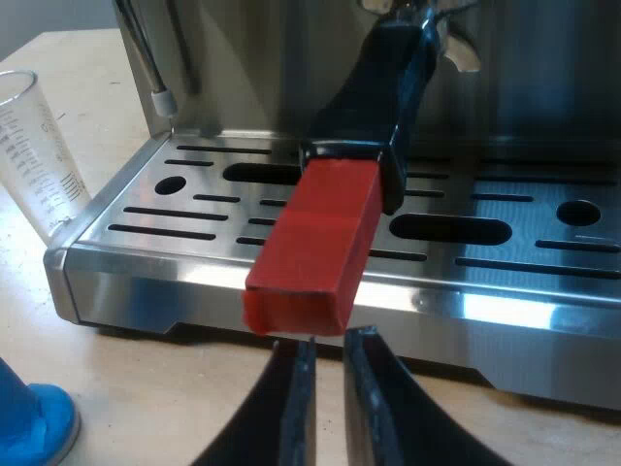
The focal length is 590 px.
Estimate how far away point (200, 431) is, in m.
0.289
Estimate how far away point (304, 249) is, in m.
0.132
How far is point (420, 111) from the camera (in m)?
0.330
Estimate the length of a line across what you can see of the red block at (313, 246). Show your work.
Physical size ≈ 2.3 cm
Edge pixels: (271, 234), (365, 262)
Size in pixels = √((365 - 271)² + (262 - 234)²) = 98 px
